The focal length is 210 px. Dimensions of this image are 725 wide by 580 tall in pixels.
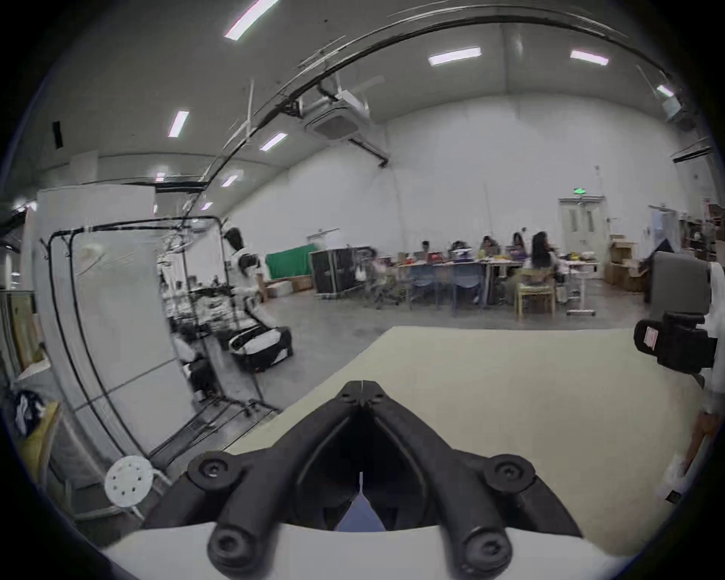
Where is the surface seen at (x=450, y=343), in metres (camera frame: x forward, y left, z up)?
(1.200, -0.526, -0.315)

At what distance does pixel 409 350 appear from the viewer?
3.905 feet

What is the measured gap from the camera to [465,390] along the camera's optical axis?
0.750 meters

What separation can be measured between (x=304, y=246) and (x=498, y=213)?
6.931m

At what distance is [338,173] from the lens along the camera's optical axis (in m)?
7.098

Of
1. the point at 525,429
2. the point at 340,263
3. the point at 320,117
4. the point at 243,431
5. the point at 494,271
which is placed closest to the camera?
the point at 525,429

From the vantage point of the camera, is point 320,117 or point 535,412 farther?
point 320,117

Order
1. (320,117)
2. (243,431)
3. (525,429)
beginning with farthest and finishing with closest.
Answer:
(320,117), (243,431), (525,429)

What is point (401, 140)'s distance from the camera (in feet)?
18.498

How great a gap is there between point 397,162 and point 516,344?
21.477 ft

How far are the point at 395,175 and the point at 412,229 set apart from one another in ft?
5.988

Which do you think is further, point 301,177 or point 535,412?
point 301,177

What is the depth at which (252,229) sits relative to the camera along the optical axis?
8.488 meters

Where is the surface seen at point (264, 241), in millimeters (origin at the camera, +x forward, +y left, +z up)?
(8653, 4324, 2177)

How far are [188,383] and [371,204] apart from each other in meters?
6.768

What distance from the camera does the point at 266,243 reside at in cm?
868.1

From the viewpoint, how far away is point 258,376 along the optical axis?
204.1 centimetres

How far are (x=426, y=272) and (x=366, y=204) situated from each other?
424.3 cm

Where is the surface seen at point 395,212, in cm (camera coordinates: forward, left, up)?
(634.3, -101.8, 243.1)

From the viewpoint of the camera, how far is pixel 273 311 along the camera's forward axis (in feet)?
17.388

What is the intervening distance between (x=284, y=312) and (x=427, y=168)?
5.619 metres

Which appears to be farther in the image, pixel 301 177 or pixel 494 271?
pixel 301 177

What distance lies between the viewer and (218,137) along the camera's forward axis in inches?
165.61
